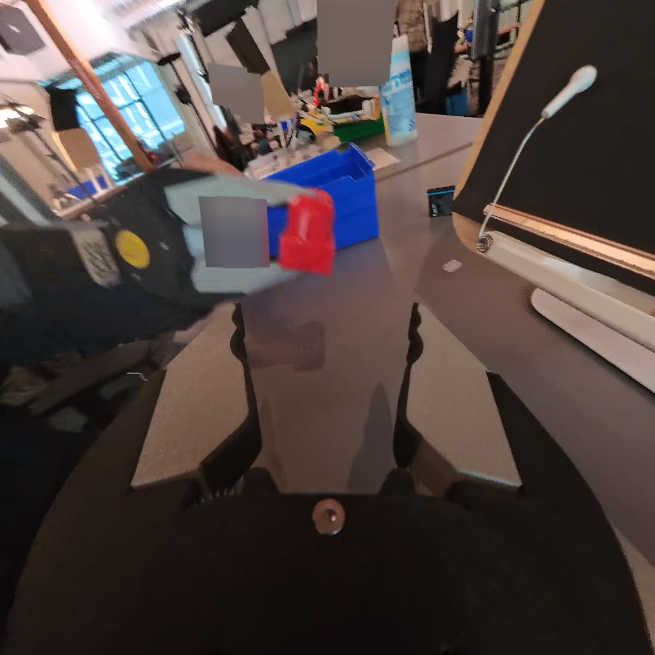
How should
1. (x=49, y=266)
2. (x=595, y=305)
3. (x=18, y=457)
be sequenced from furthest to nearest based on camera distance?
1. (x=18, y=457)
2. (x=49, y=266)
3. (x=595, y=305)

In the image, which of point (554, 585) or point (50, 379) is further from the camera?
point (50, 379)

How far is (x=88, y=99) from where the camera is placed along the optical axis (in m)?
4.41

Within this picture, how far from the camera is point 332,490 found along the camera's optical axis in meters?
0.19

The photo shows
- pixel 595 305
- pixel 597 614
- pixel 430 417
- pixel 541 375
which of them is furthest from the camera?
pixel 541 375

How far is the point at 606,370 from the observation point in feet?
0.62

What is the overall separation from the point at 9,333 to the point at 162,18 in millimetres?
7570

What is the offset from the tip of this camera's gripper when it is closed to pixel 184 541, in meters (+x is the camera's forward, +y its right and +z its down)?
(-0.106, -0.024, 0.051)

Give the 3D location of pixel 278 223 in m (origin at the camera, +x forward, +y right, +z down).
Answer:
(0.387, -0.069, -0.146)

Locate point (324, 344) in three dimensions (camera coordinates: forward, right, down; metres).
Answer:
(0.299, -0.004, 0.018)

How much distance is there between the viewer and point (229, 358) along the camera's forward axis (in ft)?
0.30

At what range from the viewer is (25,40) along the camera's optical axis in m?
3.98

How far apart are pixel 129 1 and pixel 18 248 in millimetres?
7204

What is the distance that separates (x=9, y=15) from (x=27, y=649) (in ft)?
23.59

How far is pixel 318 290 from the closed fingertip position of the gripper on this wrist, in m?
0.23

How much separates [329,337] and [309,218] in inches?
6.56

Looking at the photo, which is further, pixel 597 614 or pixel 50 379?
pixel 50 379

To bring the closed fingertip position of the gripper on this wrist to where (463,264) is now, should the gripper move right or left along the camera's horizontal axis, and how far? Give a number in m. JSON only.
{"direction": "right", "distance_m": 0.160}

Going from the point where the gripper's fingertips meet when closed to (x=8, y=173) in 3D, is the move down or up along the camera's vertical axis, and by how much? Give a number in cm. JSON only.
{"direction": "up", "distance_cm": 27.5}

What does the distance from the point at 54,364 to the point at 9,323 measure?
23.5 cm

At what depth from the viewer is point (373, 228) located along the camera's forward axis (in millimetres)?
424

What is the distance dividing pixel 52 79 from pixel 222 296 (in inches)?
284.80

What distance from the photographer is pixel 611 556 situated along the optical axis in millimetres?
48

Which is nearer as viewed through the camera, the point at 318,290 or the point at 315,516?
the point at 315,516

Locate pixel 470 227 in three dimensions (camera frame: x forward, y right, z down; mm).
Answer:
(218, 114, -79)

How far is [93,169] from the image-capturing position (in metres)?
1.96

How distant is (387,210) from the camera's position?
0.50 metres
